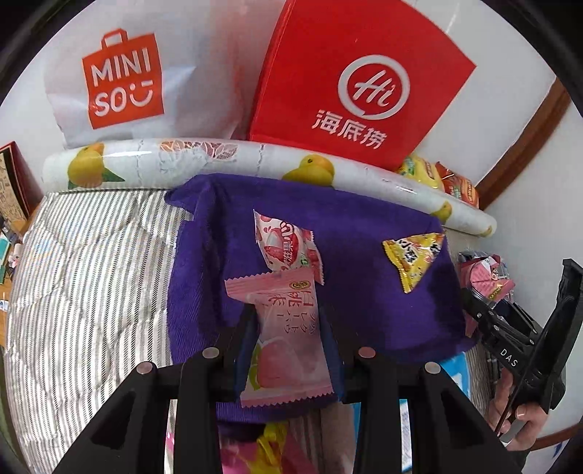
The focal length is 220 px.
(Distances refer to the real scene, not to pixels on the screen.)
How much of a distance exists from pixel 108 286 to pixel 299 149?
0.231 meters

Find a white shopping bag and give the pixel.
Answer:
(120, 80)

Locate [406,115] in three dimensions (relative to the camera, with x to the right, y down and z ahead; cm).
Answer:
(14.6, -16.9, 20.7)

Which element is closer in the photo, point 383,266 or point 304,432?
point 304,432

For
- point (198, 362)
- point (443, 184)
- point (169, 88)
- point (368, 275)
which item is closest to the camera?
point (198, 362)

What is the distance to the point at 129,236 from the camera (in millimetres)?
182

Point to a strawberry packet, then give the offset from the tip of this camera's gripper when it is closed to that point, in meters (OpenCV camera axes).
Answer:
(288, 248), offset (0.001, -0.039, 0.072)

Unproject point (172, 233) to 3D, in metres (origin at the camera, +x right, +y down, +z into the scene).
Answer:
(-0.114, -0.020, 0.200)

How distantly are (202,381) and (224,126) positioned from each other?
252 mm

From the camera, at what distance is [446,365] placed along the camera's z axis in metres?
0.151

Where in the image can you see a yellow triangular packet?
(415, 259)

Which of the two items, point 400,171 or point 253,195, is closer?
point 253,195

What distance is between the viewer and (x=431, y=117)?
206 millimetres

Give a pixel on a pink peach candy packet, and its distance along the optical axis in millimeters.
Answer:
(288, 346), 105 millimeters

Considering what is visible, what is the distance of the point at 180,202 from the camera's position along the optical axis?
20.4 cm

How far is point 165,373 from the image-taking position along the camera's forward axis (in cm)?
6.5

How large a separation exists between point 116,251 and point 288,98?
232mm

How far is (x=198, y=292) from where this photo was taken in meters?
0.147

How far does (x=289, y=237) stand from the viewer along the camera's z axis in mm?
207

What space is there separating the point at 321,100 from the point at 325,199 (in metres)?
0.114

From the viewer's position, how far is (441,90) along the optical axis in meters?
0.166

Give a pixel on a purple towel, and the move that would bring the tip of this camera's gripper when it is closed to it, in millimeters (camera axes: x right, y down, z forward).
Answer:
(364,310), offset (81, 24, 88)
